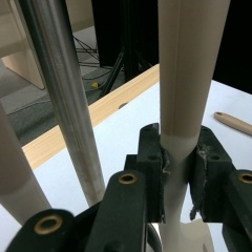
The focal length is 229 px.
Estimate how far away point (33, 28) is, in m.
0.091
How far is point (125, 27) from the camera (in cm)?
146.6
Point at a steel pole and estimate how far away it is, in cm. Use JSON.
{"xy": [63, 95], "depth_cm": 11.4}
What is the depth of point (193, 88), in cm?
6.6
